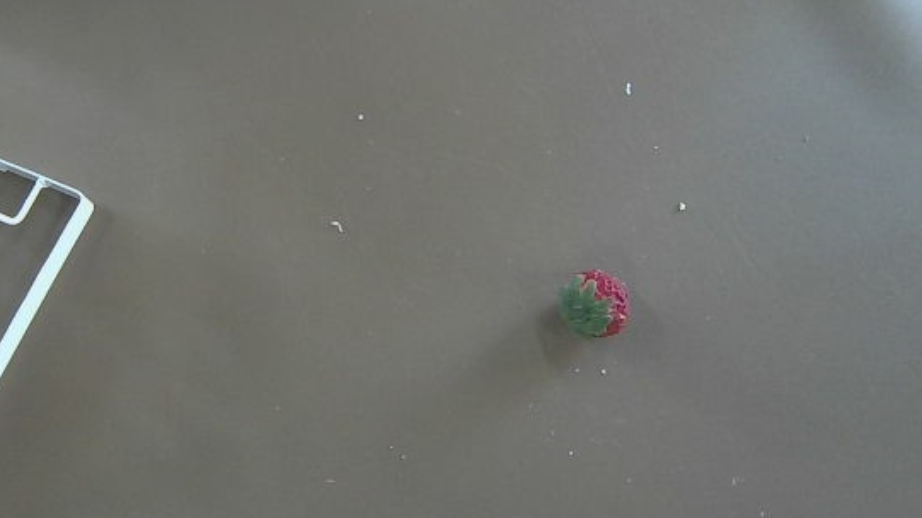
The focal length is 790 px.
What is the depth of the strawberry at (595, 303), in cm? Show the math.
Physical size: about 3.1 cm
Edge pixels: (559, 303), (628, 303)
Size in the image = 628 - 559 = 69 px
Depth = focal length * physical size / size in the image = 790 * 3.1 / 69 = 35.5 cm
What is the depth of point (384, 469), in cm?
36.8
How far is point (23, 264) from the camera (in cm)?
40.4
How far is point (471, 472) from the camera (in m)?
0.366
